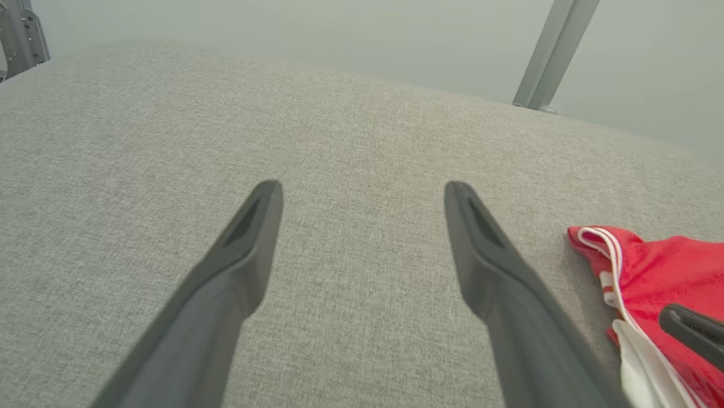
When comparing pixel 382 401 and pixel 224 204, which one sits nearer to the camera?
pixel 382 401

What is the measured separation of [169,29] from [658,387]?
2.842ft

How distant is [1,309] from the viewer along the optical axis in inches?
7.12

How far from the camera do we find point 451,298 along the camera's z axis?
220mm

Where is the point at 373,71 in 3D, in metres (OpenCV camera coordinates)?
(0.022, -0.253, 0.749)

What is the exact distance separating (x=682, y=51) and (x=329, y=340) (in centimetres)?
80.8

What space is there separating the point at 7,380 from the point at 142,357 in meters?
0.160

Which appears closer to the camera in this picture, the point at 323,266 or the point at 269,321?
the point at 269,321

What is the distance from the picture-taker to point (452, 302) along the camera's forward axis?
0.219 metres

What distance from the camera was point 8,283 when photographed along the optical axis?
190mm

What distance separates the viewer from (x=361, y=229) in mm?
246

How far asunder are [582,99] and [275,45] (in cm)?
59.2

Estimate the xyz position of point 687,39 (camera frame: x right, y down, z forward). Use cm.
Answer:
(55.2, -27.8, 65.6)

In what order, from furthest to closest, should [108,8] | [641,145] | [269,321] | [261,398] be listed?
1. [108,8]
2. [641,145]
3. [269,321]
4. [261,398]

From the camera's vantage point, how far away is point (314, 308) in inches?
8.05

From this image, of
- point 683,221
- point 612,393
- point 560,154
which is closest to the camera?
point 612,393

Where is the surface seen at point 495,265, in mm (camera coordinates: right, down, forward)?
(26, 12, 80)

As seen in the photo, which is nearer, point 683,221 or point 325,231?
point 325,231

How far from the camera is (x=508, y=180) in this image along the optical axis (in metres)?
0.305

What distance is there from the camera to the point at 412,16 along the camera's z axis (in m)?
0.681

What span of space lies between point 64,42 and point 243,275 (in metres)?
0.998

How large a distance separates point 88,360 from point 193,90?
0.243 m

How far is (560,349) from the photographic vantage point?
0.215 feet
